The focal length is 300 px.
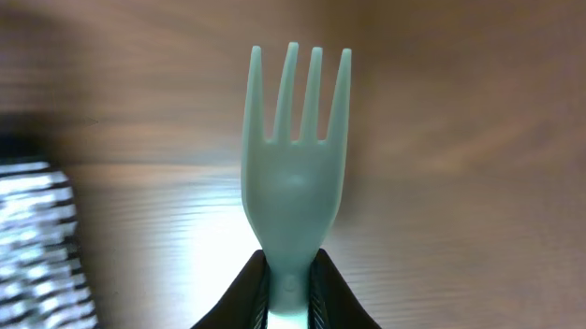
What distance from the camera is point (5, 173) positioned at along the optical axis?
198mm

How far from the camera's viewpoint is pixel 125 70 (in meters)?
0.202

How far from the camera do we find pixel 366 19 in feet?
0.612

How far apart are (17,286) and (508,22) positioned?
36.5 cm

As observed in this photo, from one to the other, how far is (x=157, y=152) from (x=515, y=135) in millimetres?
240

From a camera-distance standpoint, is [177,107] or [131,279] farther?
[131,279]

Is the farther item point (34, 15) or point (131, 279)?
point (131, 279)

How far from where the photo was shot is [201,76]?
0.656 feet

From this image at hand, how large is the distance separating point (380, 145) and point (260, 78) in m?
0.090

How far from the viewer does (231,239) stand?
8.85 inches

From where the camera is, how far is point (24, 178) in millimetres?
201

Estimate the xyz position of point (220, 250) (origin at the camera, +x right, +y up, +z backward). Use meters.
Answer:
(-0.055, -0.064, -0.227)

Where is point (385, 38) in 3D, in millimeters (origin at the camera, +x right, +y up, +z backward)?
(57, 78, -188)

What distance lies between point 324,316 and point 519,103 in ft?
0.662

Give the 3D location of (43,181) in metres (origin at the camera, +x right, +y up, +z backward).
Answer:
(-0.174, -0.012, -0.207)

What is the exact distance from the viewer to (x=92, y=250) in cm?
23.1

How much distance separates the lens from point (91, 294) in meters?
0.237

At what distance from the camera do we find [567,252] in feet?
0.696

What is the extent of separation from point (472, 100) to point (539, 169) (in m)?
0.066

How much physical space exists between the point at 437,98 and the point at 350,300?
0.167 meters
